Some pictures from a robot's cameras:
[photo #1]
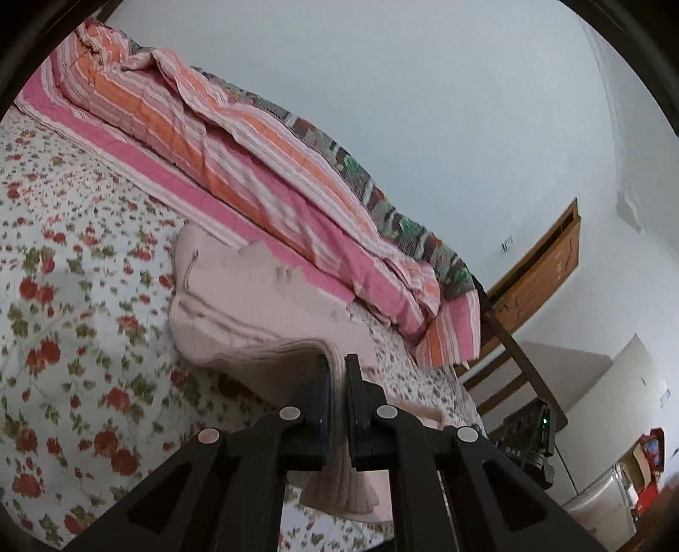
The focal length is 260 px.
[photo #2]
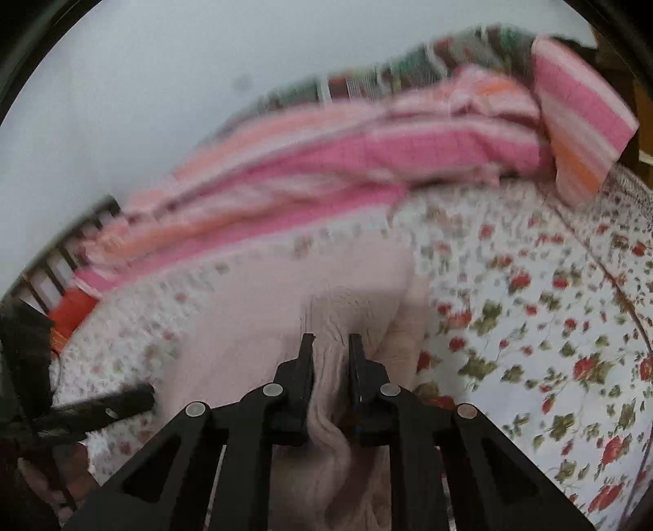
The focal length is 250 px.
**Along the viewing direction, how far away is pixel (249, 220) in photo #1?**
21 inches.

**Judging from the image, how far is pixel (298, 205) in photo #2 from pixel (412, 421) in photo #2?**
18 inches.

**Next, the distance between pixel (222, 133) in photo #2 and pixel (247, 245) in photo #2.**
13 inches.

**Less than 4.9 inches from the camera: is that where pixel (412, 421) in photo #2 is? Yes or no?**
Yes.

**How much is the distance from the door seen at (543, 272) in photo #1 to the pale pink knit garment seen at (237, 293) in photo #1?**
80 inches.

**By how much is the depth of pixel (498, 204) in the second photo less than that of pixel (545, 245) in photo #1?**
42 inches.

